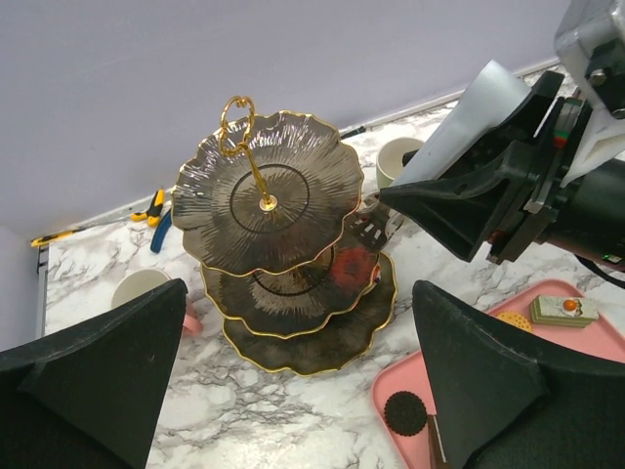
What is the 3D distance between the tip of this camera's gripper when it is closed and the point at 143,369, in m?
0.061

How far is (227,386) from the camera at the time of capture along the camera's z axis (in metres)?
0.507

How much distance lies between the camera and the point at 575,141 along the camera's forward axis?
0.183 m

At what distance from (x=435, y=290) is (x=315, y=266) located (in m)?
0.324

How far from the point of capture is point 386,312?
495 millimetres

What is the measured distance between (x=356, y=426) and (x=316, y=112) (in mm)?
498

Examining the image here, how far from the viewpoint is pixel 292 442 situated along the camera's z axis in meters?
0.464

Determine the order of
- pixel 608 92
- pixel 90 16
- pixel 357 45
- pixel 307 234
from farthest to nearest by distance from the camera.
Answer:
pixel 357 45 > pixel 90 16 > pixel 307 234 > pixel 608 92

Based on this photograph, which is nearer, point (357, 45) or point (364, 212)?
point (364, 212)

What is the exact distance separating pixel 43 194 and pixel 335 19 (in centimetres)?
54.1

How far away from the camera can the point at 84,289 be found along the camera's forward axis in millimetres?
611

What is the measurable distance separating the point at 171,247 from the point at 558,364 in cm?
62.8

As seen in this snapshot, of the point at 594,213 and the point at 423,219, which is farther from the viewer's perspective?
the point at 423,219

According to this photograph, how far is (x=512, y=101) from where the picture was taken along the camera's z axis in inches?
7.13

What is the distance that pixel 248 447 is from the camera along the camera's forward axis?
46.7cm

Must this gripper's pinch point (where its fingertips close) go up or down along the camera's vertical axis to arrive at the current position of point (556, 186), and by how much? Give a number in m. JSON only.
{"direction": "up", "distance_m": 0.045}

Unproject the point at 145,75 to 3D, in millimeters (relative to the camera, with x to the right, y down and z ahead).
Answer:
(-236, -227, 527)

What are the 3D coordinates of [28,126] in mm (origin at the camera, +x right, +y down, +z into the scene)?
(-400, -157, 528)

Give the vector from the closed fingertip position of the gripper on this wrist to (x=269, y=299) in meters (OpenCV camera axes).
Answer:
(-0.045, 0.048, 0.279)

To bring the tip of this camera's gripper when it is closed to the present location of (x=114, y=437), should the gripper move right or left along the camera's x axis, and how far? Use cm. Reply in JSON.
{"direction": "left", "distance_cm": 4.4}

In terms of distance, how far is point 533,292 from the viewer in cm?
50.8

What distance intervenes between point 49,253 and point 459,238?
2.260ft

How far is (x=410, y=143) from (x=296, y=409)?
392 mm

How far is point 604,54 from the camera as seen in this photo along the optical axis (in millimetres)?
142

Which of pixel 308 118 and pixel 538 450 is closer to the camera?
pixel 538 450

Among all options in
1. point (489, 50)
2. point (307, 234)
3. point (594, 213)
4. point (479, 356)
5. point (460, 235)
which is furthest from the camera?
point (489, 50)

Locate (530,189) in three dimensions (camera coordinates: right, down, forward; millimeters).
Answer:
(106, -25, 187)
